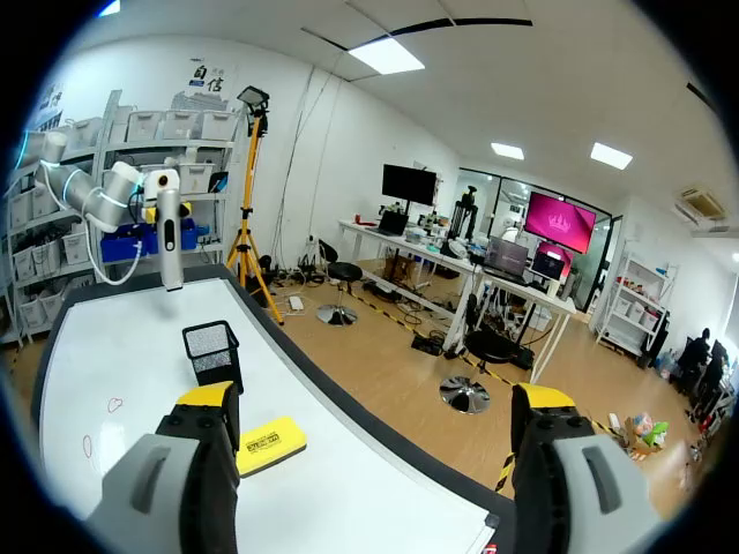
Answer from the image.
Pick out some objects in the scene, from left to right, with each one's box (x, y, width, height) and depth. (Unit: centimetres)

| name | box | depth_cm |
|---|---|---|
| white storage bin | [179, 164, 35, 30] | 127.9 |
| black mesh pen holder | [182, 321, 62, 73] | 31.4 |
| white storage bin | [201, 111, 36, 30] | 122.4 |
| laptop | [373, 210, 36, 27] | 233.0 |
| black monitor | [382, 164, 54, 41] | 237.2 |
| laptop | [483, 237, 45, 49] | 174.4 |
| pink screen monitor | [524, 193, 72, 60] | 148.9 |
| pink screen monitor | [537, 242, 36, 37] | 163.7 |

